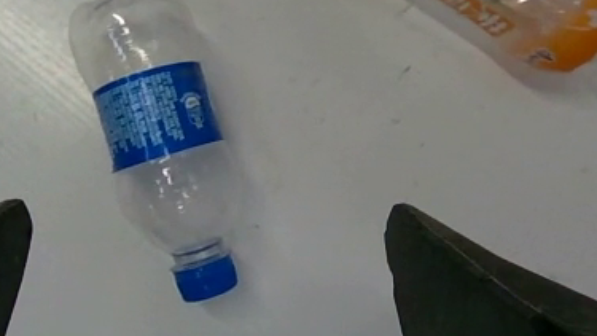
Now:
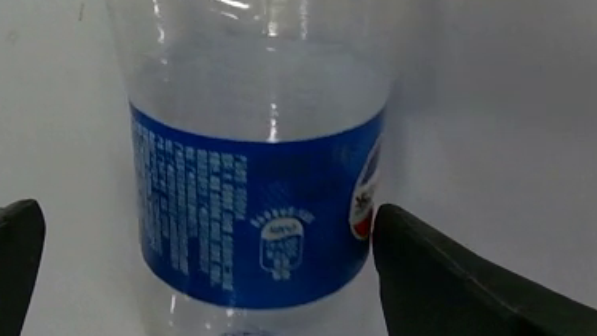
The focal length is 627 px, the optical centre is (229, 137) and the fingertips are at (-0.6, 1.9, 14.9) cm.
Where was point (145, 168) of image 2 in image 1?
[117, 120]
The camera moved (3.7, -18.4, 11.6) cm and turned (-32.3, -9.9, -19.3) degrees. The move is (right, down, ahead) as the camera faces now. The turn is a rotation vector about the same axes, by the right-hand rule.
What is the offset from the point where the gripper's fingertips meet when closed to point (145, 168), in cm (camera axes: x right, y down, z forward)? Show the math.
Match in image 1: (117, 120)
Lens distortion: small
Corrected for the turn = (117, 120) rotated by (32.3, 9.9, 19.3) degrees = (299, -300)
Disparity in y = -300 - 168 = -468 px
Pixels from centre = -300 - 137 = -437 px
Depth = (focal length * move down - pixels from centre * move ahead) / disparity = (627 * (-18.4) - (-437) * 11.6) / (-468) = (-11536.8 - (-5069.2)) / (-468) = -6467.6 / (-468) = 13.8 cm
Right of the camera = (x - centre x) * depth / focal length = (145 - 229) * 13.8 / 627 = -1.8 cm
Down from the camera = (y - centre y) * depth / focal length = (168 - 137) * 13.8 / 627 = 0.7 cm
Offset = (right, down, depth) - fingertips = (-1.8, 0.7, 13.8) - (-0.6, 1.9, 14.9) = (-1.2, -1.2, -1.1) cm
Between the fingers? maybe
